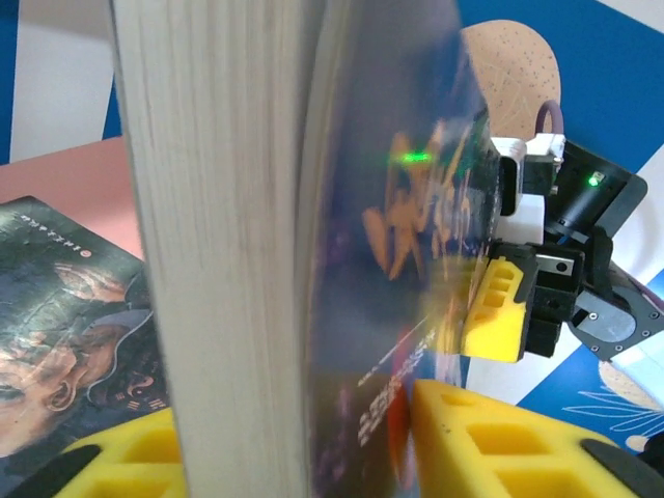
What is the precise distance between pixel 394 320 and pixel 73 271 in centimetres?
16.9

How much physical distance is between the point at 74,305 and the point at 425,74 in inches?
6.67

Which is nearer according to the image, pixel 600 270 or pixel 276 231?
pixel 276 231

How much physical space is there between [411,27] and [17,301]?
177 mm

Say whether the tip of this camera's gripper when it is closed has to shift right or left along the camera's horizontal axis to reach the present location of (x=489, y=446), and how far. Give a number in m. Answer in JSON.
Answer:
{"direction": "right", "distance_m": 0.025}

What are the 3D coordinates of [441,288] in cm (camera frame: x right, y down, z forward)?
(3.1, 1.2, 11.8)

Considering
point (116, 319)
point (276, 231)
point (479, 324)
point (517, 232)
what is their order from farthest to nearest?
point (517, 232)
point (479, 324)
point (116, 319)
point (276, 231)

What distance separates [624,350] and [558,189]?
14.3 centimetres

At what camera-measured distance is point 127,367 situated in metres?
0.164

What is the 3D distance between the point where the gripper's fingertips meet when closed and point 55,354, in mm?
122

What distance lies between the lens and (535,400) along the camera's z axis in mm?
776

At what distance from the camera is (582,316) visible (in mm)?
305

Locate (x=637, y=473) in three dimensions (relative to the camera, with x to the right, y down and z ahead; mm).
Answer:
(42, 31, 55)

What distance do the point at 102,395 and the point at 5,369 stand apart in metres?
0.032

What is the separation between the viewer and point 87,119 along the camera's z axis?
548mm

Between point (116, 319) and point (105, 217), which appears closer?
point (116, 319)

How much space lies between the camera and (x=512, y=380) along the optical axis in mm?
784

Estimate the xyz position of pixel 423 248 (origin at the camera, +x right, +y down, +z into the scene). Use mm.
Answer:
(21, 0, 94)

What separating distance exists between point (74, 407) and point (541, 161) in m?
0.246

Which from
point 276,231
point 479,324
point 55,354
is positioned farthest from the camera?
point 479,324

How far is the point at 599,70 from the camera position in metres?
0.583

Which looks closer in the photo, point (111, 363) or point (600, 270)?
point (111, 363)

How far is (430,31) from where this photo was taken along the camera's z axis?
0.073 meters

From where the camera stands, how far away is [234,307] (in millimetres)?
47

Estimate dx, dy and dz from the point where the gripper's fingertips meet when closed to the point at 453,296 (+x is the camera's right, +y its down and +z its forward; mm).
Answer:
(41, -18, 50)

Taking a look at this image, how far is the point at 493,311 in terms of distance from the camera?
0.206m

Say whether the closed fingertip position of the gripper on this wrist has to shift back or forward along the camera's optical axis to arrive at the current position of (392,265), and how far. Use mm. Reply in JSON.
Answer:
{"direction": "back", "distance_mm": 20}
